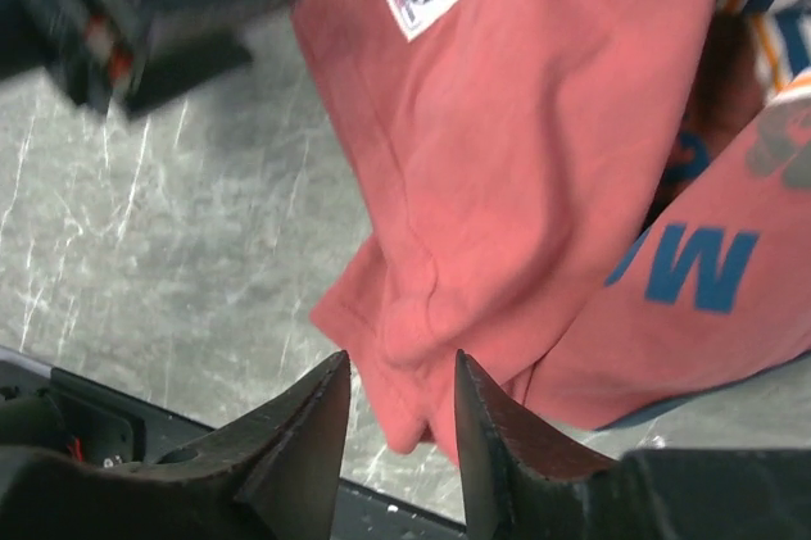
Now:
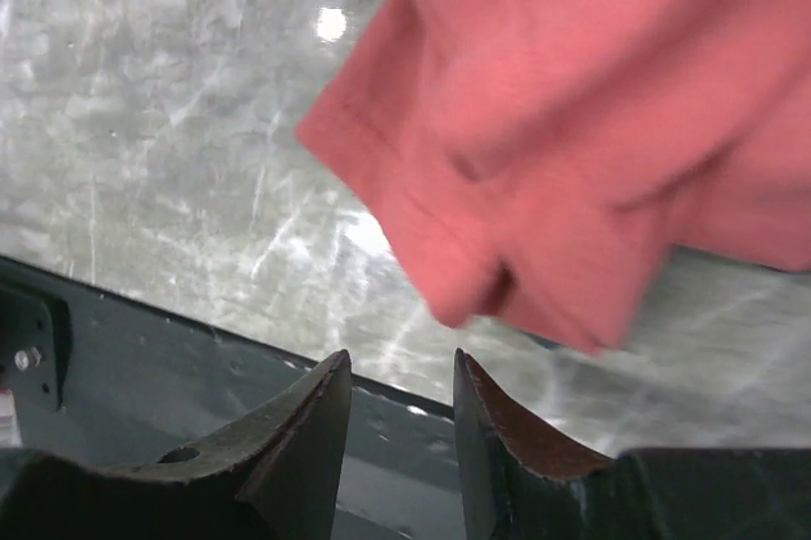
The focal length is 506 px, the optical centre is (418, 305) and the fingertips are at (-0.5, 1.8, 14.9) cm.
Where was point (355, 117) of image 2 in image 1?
[347, 308]
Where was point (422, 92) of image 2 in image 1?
[383, 306]
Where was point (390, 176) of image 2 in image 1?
[369, 347]
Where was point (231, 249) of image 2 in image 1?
[265, 388]
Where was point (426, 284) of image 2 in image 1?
[387, 424]
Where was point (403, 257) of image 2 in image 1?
[373, 406]
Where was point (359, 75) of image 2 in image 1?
[349, 283]
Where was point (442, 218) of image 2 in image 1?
[394, 383]
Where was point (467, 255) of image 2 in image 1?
[408, 409]
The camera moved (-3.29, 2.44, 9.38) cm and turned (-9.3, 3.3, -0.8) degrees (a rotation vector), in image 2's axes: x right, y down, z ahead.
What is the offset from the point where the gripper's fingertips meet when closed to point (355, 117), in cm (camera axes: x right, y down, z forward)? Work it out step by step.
Same point in image 1: (347, 308)
Lens distortion: small
Corrected for the turn = (347, 308) rotated by (9.3, -3.3, 0.8) degrees = (316, 224)
Shift in y = 224 - 117 = 107 px
Pixels from centre = 224 - 305 = -81 px
Depth = (focal length * move down - pixels from centre * move ahead) / shift = (506 * 2.44 - (-81) * 9.38) / 107 = (1234.64 - (-759.78)) / 107 = 1994.42 / 107 = 18.6 cm
Right of the camera = (x - centre x) * depth / focal length = (355 - 418) * 18.6 / 506 = -2.3 cm
Down from the camera = (y - centre y) * depth / focal length = (117 - 305) * 18.6 / 506 = -6.9 cm
Offset = (right, down, depth) - fingertips = (-2.3, -6.9, 18.6) - (-0.5, 1.8, 14.9) = (-1.8, -8.7, 3.7) cm
Between the fingers? no
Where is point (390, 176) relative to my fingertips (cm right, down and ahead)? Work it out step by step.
Same point in image 1: (369, 347)
Lens distortion: small
Corrected for the turn = (369, 347) rotated by (9.3, -3.3, 0.8) degrees = (339, 264)
Shift in y = 264 - 176 = 88 px
Pixels from centre = 264 - 305 = -41 px
Depth = (focal length * move down - pixels from centre * move ahead) / shift = (506 * 2.44 - (-41) * 9.38) / 88 = (1234.64 - (-384.58)) / 88 = 1619.22 / 88 = 18.4 cm
Right of the camera = (x - centre x) * depth / focal length = (390 - 418) * 18.4 / 506 = -1.0 cm
Down from the camera = (y - centre y) * depth / focal length = (176 - 305) * 18.4 / 506 = -4.7 cm
Offset = (right, down, depth) - fingertips = (-1.0, -4.7, 18.4) - (-0.5, 1.8, 14.9) = (-0.5, -6.5, 3.5) cm
Between the fingers? no
